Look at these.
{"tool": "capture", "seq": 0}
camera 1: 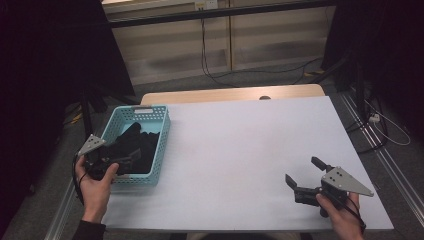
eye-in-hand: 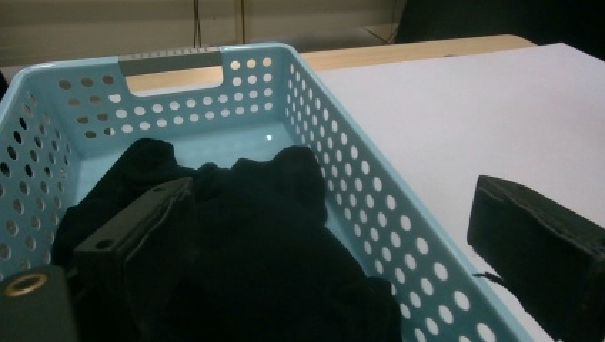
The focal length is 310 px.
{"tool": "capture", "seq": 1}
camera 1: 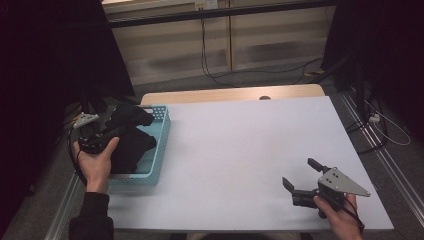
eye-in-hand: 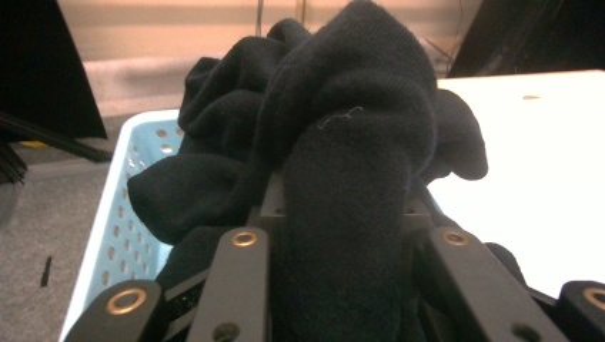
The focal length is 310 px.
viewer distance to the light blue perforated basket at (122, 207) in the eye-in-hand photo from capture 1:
7.9 inches
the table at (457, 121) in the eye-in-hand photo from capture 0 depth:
14.8 inches
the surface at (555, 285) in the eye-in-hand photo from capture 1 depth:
10.3 inches
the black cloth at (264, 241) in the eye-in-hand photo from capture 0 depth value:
7.3 inches
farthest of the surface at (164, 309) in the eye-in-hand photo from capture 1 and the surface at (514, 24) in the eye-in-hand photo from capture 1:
the surface at (514, 24) in the eye-in-hand photo from capture 1
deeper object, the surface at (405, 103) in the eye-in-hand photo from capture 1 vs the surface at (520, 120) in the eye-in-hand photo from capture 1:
the surface at (520, 120) in the eye-in-hand photo from capture 1
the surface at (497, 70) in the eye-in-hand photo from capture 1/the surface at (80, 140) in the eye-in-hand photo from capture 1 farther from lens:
the surface at (497, 70) in the eye-in-hand photo from capture 1
